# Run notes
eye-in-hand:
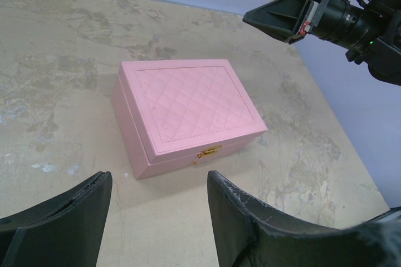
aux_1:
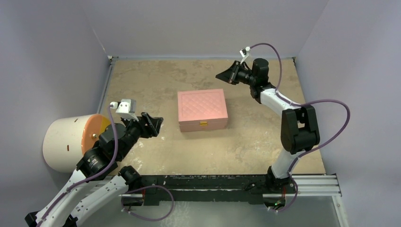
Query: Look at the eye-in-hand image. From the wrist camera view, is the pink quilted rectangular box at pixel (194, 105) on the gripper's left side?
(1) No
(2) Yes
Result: 1
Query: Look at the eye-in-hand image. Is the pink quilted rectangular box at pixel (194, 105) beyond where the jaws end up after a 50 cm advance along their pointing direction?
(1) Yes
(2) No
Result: 2
